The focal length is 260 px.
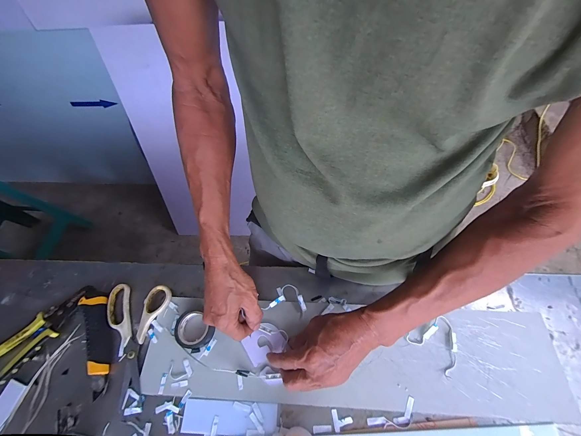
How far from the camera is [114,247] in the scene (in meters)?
1.32

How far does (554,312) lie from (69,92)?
170.1 cm

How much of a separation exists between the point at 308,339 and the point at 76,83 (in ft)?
4.71

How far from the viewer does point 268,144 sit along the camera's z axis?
26.3 cm

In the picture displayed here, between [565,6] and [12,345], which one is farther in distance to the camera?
[12,345]

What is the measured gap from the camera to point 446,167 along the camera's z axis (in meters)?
0.24

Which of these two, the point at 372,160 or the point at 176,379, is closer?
the point at 372,160

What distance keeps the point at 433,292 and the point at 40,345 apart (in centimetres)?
58.6

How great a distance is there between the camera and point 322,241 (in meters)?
0.30

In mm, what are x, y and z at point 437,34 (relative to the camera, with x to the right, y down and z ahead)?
(83, -104, 145)

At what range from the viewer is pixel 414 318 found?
0.31 m

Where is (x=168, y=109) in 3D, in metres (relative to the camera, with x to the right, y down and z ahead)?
(-0.454, -0.402, 0.949)

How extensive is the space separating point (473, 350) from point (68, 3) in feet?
5.19

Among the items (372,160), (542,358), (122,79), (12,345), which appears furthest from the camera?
(122,79)

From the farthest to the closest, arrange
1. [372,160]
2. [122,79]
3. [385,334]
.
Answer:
[122,79]
[385,334]
[372,160]

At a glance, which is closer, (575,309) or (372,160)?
(372,160)

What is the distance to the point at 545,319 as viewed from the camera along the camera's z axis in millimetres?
395

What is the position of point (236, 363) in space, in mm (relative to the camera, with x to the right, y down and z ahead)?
(-81, 220, 388)

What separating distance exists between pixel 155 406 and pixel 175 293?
0.16m

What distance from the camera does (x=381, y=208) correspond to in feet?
0.78

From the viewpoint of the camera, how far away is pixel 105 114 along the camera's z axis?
120.8cm

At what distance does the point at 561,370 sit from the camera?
357mm

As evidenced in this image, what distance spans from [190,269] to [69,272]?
0.761 feet
